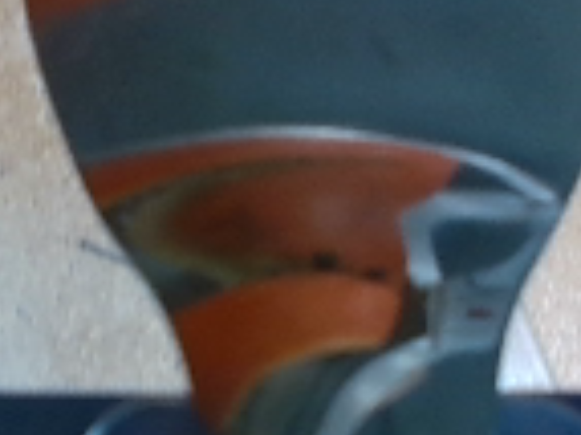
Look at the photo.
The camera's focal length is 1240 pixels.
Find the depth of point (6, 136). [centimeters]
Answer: 27.1 centimeters
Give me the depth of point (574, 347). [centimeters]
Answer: 37.1 centimeters
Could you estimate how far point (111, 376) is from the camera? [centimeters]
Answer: 28.2 centimeters
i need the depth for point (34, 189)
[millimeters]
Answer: 274 millimeters
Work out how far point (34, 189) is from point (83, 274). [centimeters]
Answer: 2.2 centimeters
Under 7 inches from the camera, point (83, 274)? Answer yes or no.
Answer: no
